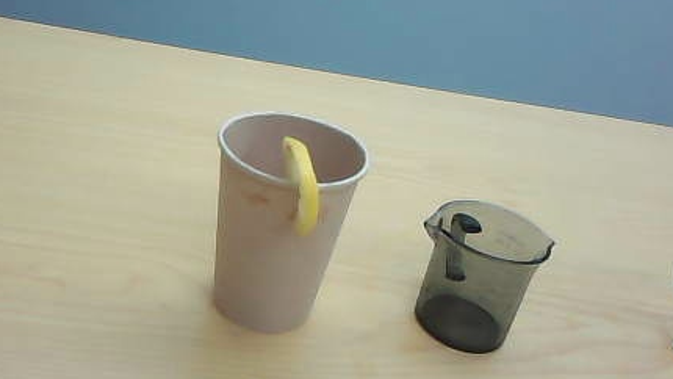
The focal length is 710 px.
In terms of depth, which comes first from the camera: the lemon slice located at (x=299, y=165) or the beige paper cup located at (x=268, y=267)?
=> Going with the lemon slice.
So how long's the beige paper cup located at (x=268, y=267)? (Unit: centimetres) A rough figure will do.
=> Roughly 11 cm at its longest.
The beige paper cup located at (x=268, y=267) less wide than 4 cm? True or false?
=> False.
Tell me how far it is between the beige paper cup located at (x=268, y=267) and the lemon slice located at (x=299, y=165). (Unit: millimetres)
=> Around 67 mm, point to point.
